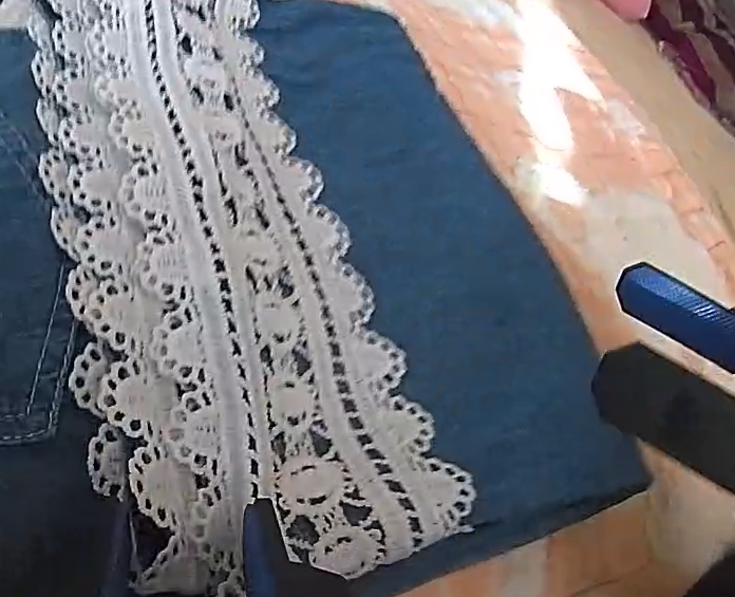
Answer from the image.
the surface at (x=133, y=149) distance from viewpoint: 155 mm
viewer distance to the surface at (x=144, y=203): 148 mm
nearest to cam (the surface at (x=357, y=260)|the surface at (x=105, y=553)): The surface at (x=105, y=553)
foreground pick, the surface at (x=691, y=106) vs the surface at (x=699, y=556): The surface at (x=699, y=556)
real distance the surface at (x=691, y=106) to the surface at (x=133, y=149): 976 mm
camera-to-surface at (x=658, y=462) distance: 256 mm
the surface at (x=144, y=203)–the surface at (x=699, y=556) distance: 282 mm
